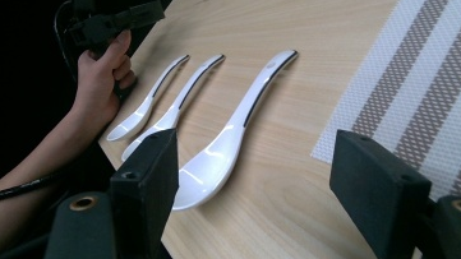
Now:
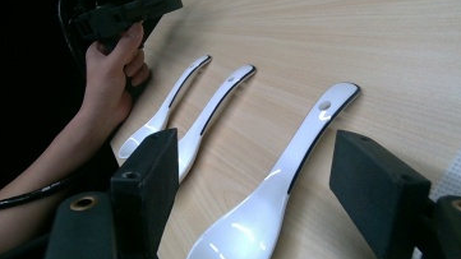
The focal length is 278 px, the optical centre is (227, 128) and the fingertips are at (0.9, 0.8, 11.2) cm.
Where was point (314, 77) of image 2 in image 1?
[267, 53]
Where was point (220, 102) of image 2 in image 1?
[194, 84]
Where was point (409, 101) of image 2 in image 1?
[339, 56]
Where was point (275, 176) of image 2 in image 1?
[234, 123]
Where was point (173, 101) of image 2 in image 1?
[156, 92]
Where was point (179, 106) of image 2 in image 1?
[162, 97]
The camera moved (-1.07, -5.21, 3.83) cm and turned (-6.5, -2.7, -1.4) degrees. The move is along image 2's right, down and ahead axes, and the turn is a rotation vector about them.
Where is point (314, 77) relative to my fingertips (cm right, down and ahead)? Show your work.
In image 1: (267, 53)
Lens distortion: small
With the camera's turn undone = (267, 53) rotated by (6.5, 2.7, 1.4) degrees = (285, 18)
Disparity in y = 18 - 77 = -59 px
Pixels from centre = 18 - 128 = -110 px
Depth = (focal length × move down - pixels from centre × move ahead) / disparity = (278 × (-5.21) - (-110) × 3.83) / (-59) = (-1448.38 - (-421.3)) / (-59) = -1027.08 / (-59) = 17.4 cm
Right of the camera = (x - centre x) × depth / focal length = (314 - 227) × 17.4 / 278 = 5.4 cm
Down from the camera = (y - centre y) × depth / focal length = (77 - 128) × 17.4 / 278 = -3.2 cm
Offset = (right, down, depth) - fingertips = (5.4, -3.2, 17.4) - (0.9, 0.8, 11.2) = (4.5, -4.0, 6.2) cm
Would closing now pinch that exact spot? no
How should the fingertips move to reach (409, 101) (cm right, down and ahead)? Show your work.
In image 1: (339, 56)
Lens distortion: small
With the camera's turn undone = (339, 56) rotated by (6.5, 2.7, 1.4) degrees = (361, 22)
Disparity in y = 22 - 101 = -79 px
Pixels from centre = 22 - 128 = -106 px
Depth = (focal length × move down - pixels from centre × move ahead) / disparity = (278 × (-5.21) - (-106) × 3.83) / (-79) = (-1448.38 - (-405.98)) / (-79) = -1042.4 / (-79) = 13.2 cm
Right of the camera = (x - centre x) × depth / focal length = (409 - 227) × 13.2 / 278 = 8.6 cm
Down from the camera = (y - centre y) × depth / focal length = (101 - 128) × 13.2 / 278 = -1.3 cm
Offset = (right, down, depth) - fingertips = (8.6, -1.3, 13.2) - (0.9, 0.8, 11.2) = (7.7, -2.1, 2.0) cm
Would closing now pinch that exact spot? no
